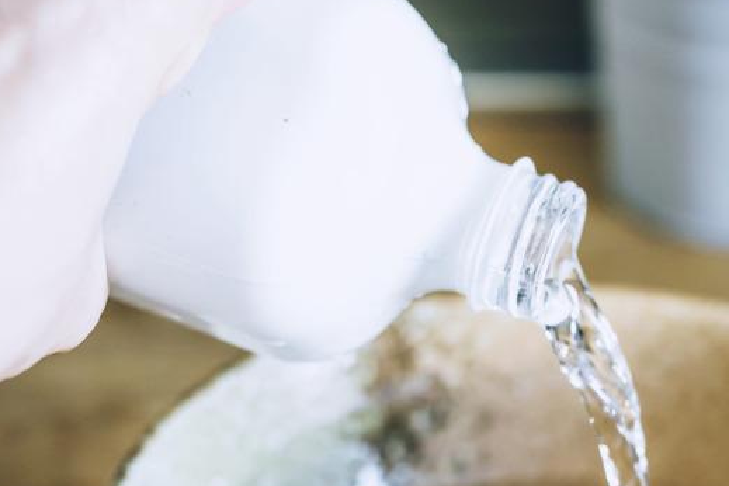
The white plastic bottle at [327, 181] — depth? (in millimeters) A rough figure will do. 392
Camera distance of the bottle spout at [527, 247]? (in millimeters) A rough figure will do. 412
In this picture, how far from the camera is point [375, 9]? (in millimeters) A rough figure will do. 400
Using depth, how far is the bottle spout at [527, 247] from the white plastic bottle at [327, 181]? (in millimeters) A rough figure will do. 43
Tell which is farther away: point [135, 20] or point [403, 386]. point [403, 386]
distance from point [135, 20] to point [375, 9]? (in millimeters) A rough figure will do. 59
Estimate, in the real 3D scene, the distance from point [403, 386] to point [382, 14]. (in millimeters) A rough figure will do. 145
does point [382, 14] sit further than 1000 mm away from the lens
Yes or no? no
